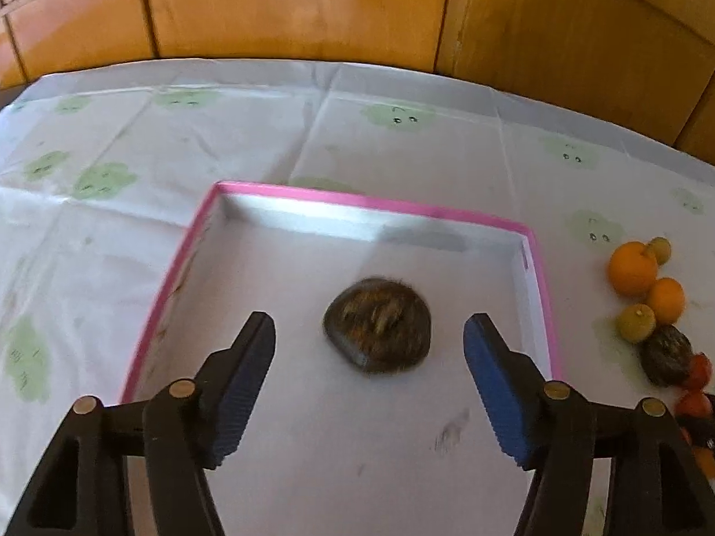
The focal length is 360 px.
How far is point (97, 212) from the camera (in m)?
0.208
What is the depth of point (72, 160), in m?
0.243
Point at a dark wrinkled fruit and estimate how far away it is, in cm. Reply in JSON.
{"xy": [378, 322], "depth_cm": 15.0}
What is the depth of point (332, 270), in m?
0.195
